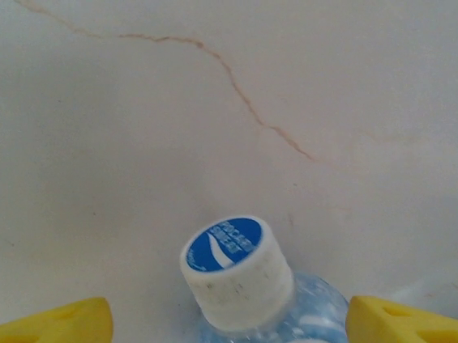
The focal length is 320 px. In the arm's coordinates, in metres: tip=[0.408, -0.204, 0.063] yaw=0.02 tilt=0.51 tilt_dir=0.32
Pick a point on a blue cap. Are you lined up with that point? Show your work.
Blue cap: at (234, 263)
Where the gripper would land: (227, 312)
Offset right in the image ≈ 0.002 m
Offset up in the image ≈ 0.016 m
Image right, in the arm's axes = (cos(yaw), sin(yaw)) = (cos(0.02), sin(0.02)) = (1.000, 0.020)
Image up, in the arm's axes = (-sin(yaw), cos(yaw)) = (-0.020, 1.000)
Move = offset right × image right + offset up × image up = 0.002 × (1.000, 0.020) + 0.016 × (-0.020, 1.000) = (0.002, 0.016) m
Goal = tip + move = (0.408, -0.204) + (0.002, 0.016) = (0.410, -0.188) m
Length of the move = √(0.002² + 0.016²) = 0.016 m
Lined up (within 0.02 m)? 0.016 < 0.02, so yes
